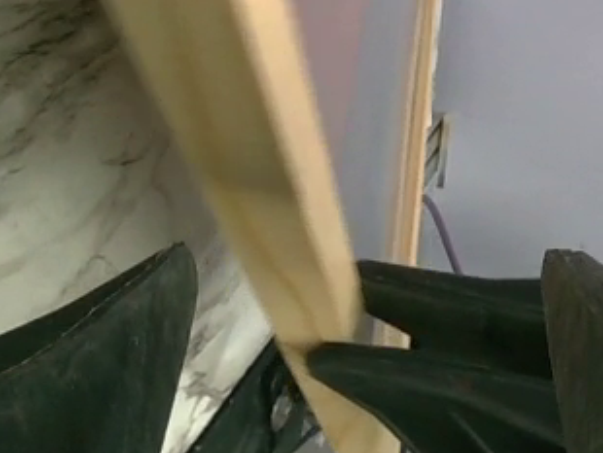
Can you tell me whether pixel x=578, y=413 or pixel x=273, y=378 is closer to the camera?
pixel x=578, y=413

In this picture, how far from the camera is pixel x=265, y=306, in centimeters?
around 19.4 centimeters

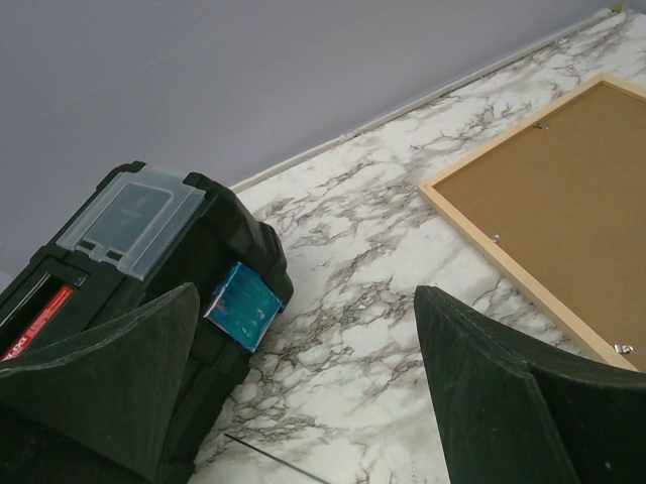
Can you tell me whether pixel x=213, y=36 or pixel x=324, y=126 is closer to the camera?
pixel x=213, y=36

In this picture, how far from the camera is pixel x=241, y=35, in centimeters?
around 53.6 centimeters

